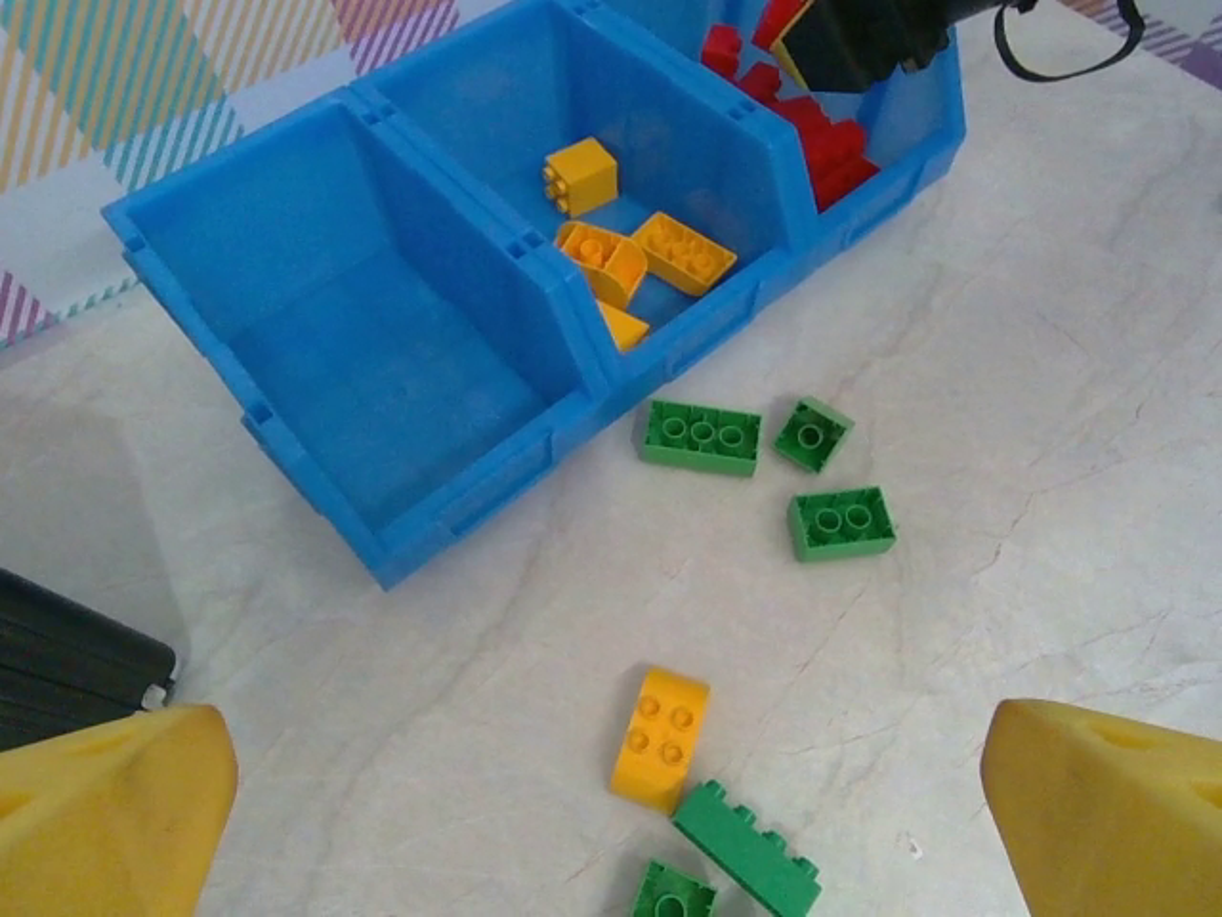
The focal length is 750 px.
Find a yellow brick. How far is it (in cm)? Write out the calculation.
Position in the image: (669, 715)
Edges: (640, 803), (682, 678)
Size in pixels = sqrt((682 - 640)^2 + (803 - 678)^2) = 132 px
Real size: about 5.9 cm
Distance = focal length * real size / size in pixels = 750 * 5.9 / 132 = 33.5 cm
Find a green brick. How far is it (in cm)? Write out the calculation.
Position in the image: (694, 438)
Edges: (646, 430), (756, 446)
Size in pixels = sqrt((756 - 646)^2 + (446 - 430)^2) = 111 px
Real size: about 6.3 cm
Distance = focal length * real size / size in pixels = 750 * 6.3 / 111 = 42.6 cm
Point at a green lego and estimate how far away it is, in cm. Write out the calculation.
Position in the image: (783, 883)
Edges: (729, 873), (767, 831)
Size in pixels = sqrt((767 - 729)^2 + (873 - 831)^2) = 57 px
Real size: about 2.3 cm
Distance = focal length * real size / size in pixels = 750 * 2.3 / 57 = 30.3 cm
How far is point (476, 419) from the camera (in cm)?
45.0
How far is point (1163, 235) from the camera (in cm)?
51.0
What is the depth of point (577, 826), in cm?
34.6
